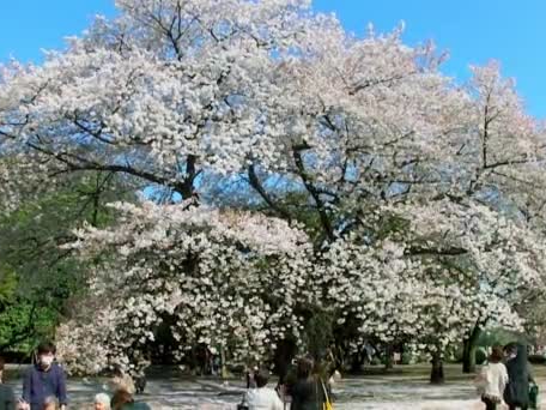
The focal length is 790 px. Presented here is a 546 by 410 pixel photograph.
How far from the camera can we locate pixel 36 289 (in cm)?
2190

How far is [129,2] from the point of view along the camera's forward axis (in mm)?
17722

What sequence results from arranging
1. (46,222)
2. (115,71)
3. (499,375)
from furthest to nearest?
1. (46,222)
2. (115,71)
3. (499,375)

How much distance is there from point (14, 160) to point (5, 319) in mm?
23334

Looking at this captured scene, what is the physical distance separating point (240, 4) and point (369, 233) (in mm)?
5882

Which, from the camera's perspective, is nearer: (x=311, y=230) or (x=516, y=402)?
(x=516, y=402)

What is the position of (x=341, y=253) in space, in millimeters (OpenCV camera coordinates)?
(1453, 1025, 16708)

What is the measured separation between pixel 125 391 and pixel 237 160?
1091 centimetres

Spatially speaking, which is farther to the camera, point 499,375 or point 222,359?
point 222,359

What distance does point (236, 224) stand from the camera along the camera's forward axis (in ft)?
52.1

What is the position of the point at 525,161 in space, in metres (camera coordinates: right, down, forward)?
(5.67, -0.98, 17.93)

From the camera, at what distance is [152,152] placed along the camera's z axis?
626 inches

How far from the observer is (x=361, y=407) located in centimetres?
1761

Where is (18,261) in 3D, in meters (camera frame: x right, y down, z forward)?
(-6.52, 1.46, 20.03)

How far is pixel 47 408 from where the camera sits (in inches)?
285

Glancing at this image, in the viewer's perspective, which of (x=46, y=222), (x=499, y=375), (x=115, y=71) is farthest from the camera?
(x=46, y=222)

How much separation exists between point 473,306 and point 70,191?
9877mm

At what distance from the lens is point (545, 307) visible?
75.7 ft

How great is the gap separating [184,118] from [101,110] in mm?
1736

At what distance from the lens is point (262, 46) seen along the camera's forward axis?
17704mm

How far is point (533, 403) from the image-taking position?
13468 mm

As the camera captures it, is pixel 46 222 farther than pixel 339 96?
Yes

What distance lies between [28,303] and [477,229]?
1069 inches
